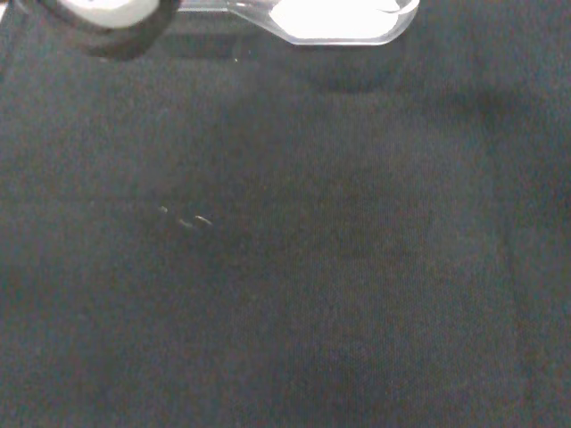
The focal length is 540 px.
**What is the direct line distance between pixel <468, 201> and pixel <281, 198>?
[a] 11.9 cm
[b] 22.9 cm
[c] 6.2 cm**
[c]

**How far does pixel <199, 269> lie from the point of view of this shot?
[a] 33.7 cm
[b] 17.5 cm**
[b]

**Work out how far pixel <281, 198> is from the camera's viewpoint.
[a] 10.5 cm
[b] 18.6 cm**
[b]

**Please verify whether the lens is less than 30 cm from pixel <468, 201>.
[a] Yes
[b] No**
[a]

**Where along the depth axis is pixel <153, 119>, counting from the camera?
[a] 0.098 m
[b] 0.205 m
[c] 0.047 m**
[b]

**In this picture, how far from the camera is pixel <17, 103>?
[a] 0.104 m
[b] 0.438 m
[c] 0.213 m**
[c]

